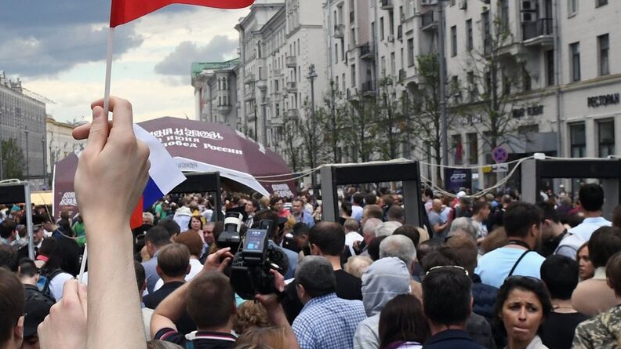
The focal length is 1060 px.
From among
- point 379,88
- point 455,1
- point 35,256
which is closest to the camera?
point 35,256

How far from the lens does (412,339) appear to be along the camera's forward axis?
18.0ft

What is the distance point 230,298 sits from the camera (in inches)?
220

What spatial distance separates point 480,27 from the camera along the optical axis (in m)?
54.9

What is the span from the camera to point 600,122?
44.9 m

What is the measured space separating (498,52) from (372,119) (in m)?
8.88

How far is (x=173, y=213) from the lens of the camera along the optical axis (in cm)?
2509

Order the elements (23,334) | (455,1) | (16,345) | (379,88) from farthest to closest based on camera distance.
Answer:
(379,88) > (455,1) > (23,334) > (16,345)

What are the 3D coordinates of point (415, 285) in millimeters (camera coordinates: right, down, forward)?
(728, 789, 7729)

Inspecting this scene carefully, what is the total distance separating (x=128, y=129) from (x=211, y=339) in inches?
156

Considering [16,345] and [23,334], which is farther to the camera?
[23,334]

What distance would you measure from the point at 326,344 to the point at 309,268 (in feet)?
1.81

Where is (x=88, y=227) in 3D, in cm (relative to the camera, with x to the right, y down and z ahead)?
(-35, 8, 163)

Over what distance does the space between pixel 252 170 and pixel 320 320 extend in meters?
10.9

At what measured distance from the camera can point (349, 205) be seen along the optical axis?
2592cm

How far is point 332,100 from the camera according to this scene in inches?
2576

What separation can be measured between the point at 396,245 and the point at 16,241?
27.7ft

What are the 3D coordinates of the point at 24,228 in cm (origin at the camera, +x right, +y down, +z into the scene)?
(-507, 96, 1838)

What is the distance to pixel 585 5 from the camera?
4521 cm

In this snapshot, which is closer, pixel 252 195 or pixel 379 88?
pixel 252 195

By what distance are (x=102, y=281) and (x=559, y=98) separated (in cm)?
4756

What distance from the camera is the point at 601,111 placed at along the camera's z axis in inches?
1749
